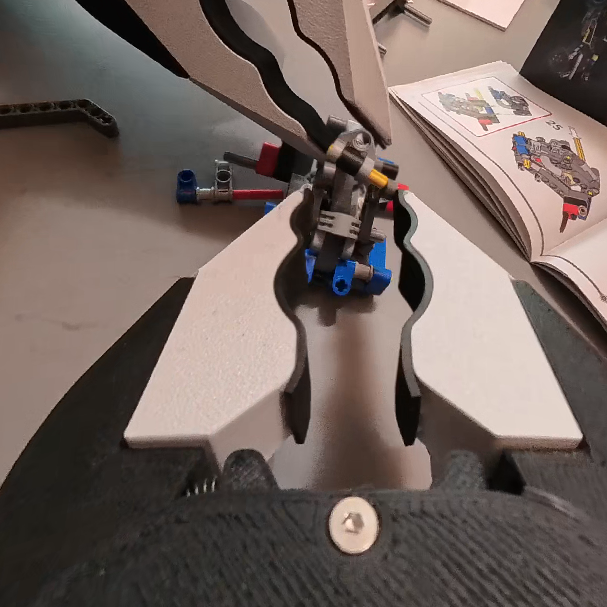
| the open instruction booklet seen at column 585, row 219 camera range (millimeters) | 204 |
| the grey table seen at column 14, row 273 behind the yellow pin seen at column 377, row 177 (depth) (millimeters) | 32 |
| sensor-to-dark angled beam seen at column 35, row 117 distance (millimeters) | 203 |
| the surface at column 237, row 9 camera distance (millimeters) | 151 |
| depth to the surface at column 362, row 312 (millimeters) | 184 |
